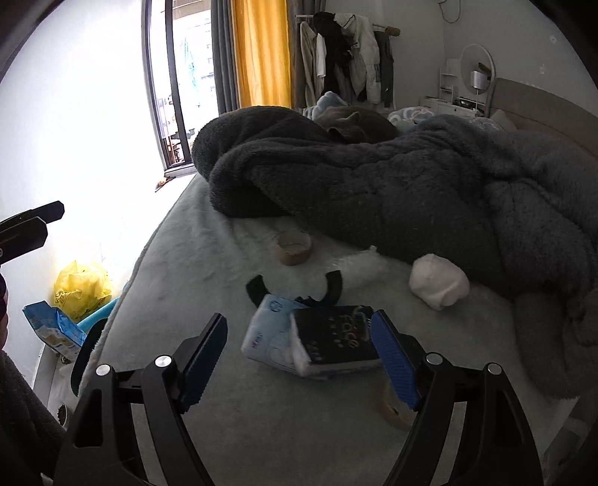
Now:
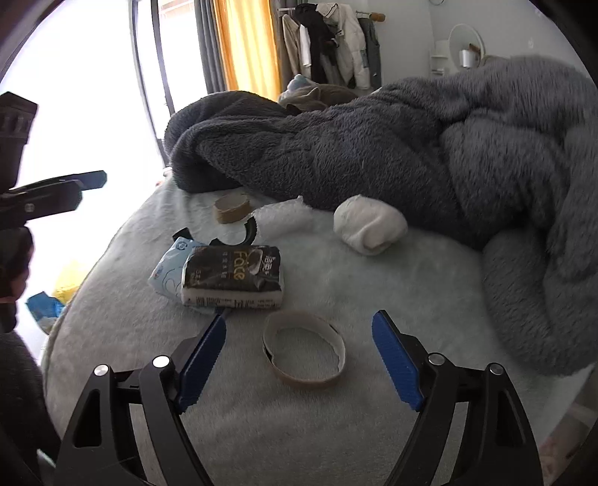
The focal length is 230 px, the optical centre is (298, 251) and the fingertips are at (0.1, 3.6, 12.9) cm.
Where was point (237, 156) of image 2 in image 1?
[299, 190]
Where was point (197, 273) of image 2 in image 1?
[313, 345]
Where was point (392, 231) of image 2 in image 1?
[463, 292]
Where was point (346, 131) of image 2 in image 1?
[409, 178]
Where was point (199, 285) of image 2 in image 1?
[321, 360]
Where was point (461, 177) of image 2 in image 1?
[510, 242]
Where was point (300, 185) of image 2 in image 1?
[368, 231]
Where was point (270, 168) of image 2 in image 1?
[337, 209]
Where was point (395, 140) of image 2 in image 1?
[454, 194]
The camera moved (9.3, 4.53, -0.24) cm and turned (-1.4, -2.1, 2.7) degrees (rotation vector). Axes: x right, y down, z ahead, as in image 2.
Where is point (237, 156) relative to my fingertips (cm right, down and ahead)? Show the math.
Same point in image 1: (299, 190)
Lens distortion: too large to triangulate
Depth ≈ 28.7 cm
Right of the camera ≈ -8.4 cm
Down from the camera ≈ -13.0 cm
Offset = (right, down, depth) - fingertips = (-8.4, -13.0, 28.7) - (0.1, 3.6, 12.9) = (-8.5, -16.6, 15.8) cm
If I closed now, would that point be between the fingertips? no
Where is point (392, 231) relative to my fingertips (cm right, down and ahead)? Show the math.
Same point in image 1: (463, 292)
Lens distortion: too large to triangulate
Depth ≈ 17.7 cm
Right of the camera ≈ 7.6 cm
Down from the camera ≈ -1.7 cm
Offset = (right, down, depth) - fingertips = (7.6, -1.7, 17.7) - (0.1, 3.6, 12.9) = (7.5, -5.3, 4.8) cm
If I closed now, would that point be between the fingertips? no
